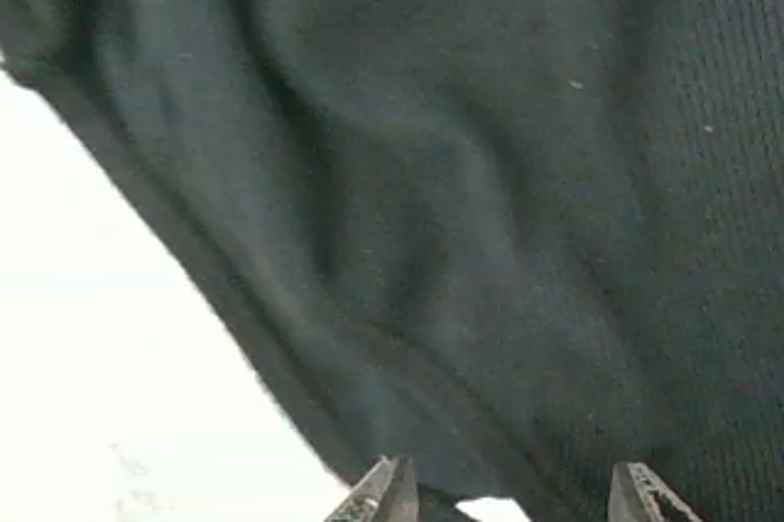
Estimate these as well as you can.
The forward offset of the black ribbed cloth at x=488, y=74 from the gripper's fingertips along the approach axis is 2.1 in.
